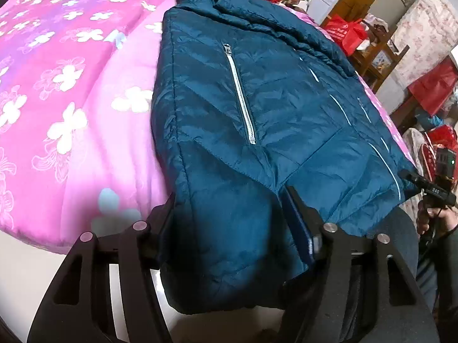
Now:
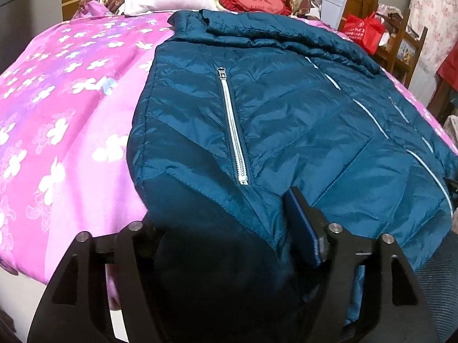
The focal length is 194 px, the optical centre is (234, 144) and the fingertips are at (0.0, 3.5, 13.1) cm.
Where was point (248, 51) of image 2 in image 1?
[248, 33]
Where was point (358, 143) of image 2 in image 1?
[333, 128]
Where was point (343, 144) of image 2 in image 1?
[323, 127]
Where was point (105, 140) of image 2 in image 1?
[124, 91]
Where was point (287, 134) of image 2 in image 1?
[283, 111]
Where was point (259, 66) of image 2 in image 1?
[258, 50]
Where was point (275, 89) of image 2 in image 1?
[272, 74]
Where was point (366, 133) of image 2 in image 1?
[339, 123]
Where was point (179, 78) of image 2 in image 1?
[195, 48]
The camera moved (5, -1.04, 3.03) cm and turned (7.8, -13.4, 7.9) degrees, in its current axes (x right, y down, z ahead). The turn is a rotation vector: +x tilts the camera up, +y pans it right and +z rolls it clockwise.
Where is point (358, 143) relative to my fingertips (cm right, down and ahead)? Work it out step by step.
Same point in image 1: (333, 128)
Lens distortion: too large to triangulate
Estimated depth ≈ 15.0 cm
Right of the camera ≈ 11.2 cm
Down from the camera ≈ -0.1 cm
From the fingertips = (right, down, depth) − fingertips = (11.2, -0.1, 15.0) − (0.0, 3.5, 13.1) = (11.2, -3.6, 1.9) cm
Between the fingers? no
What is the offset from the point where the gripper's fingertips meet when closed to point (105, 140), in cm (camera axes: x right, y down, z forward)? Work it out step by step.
Same point in image 1: (124, 91)
Lens distortion: too large to triangulate
Estimated depth ≈ 14.6 cm
Right of the camera ≈ -11.6 cm
Down from the camera ≈ -0.4 cm
From the fingertips = (right, down, depth) − fingertips = (-11.6, -0.4, 14.6) − (0.0, 3.5, 13.1) = (-11.6, -3.9, 1.5) cm
Between the fingers? no
